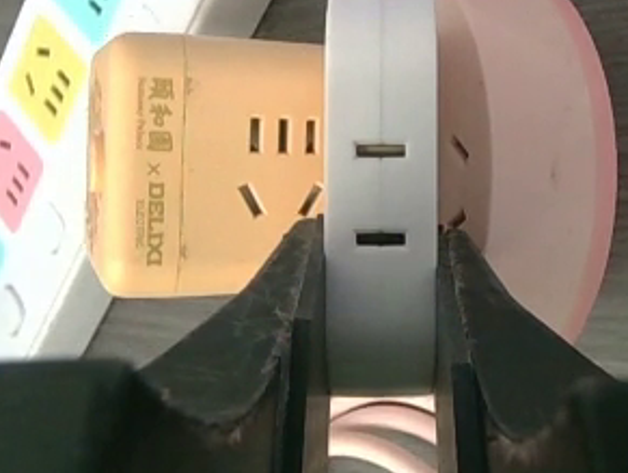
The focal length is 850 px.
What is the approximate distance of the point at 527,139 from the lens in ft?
0.513

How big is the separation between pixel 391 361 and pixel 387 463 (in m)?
0.137

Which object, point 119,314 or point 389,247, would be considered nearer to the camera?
point 389,247

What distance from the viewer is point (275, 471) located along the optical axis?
0.210ft

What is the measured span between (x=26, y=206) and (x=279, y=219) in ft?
0.593

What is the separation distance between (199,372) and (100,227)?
0.242ft

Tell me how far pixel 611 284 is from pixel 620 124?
41mm

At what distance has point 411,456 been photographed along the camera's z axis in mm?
254

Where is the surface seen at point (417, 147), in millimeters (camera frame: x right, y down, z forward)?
(15, -13, 122)

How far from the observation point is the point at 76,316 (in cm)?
32.7

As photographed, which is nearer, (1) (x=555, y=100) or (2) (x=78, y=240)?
(1) (x=555, y=100)

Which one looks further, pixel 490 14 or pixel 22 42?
pixel 22 42

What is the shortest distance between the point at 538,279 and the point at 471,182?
0.092 feet

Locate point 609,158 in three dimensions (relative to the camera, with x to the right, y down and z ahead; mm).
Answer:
(62, -16, 172)

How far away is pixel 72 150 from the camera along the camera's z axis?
0.972ft

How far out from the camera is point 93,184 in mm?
153

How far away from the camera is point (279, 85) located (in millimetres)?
162

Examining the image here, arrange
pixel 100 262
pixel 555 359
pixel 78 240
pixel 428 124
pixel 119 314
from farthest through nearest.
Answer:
pixel 119 314
pixel 78 240
pixel 100 262
pixel 428 124
pixel 555 359

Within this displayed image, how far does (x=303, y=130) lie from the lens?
0.540 ft

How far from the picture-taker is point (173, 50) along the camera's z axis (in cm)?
15.2

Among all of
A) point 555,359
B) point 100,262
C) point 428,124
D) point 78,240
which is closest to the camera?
point 555,359

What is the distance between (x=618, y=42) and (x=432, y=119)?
10.4 cm

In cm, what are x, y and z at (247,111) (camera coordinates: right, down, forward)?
(-1.2, -2.4, 15.9)
